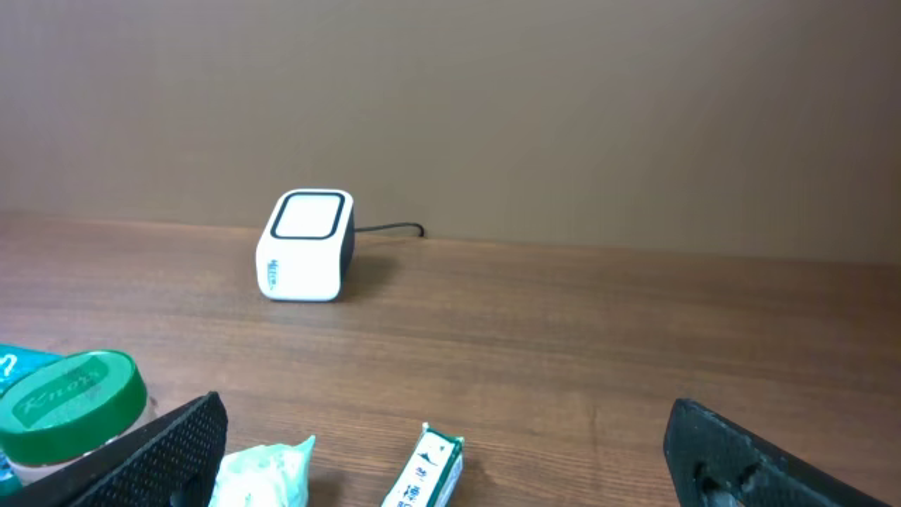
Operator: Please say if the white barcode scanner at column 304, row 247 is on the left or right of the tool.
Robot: Left
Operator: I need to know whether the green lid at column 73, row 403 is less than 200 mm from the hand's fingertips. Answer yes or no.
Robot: No
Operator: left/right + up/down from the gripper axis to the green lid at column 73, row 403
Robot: Left by 199 mm, down by 102 mm
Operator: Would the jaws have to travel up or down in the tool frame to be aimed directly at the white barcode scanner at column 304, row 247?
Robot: Down
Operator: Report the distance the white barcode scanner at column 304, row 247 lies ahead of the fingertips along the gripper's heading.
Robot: Approximately 364 mm
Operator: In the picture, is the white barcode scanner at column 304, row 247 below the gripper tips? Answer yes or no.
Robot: No
